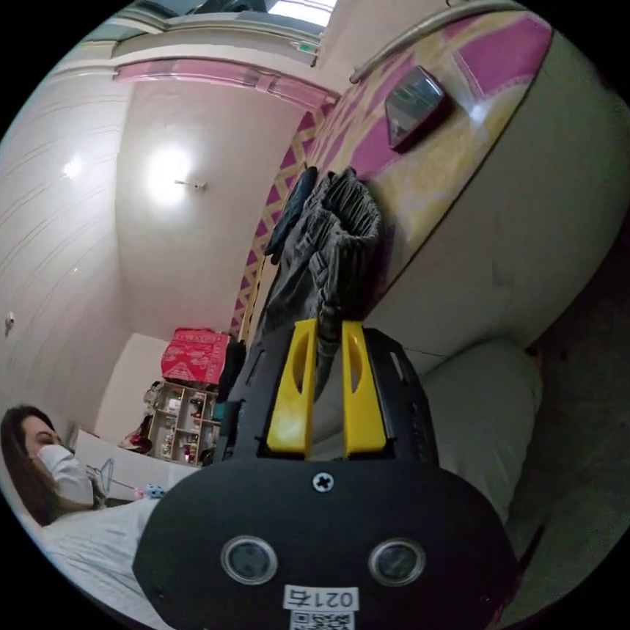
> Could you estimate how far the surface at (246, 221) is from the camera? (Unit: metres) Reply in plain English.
The camera sees the surface at (246, 221) at a depth of 2.15 m.
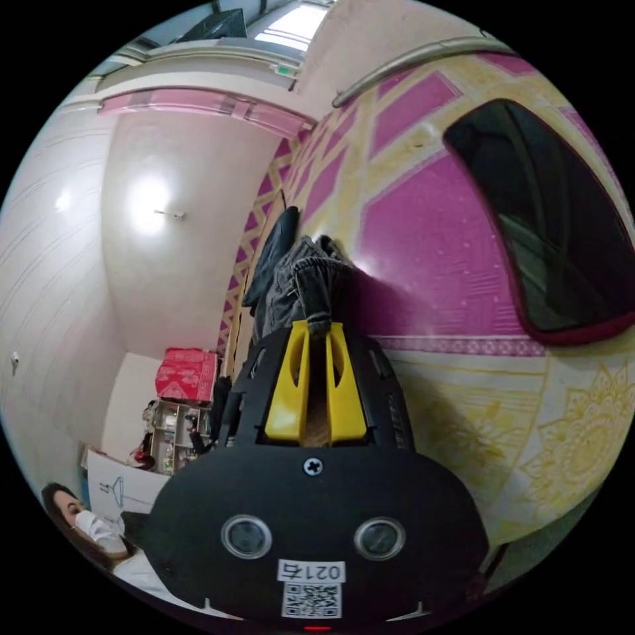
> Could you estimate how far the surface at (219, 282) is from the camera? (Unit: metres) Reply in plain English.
The camera sees the surface at (219, 282) at a depth of 2.19 m.
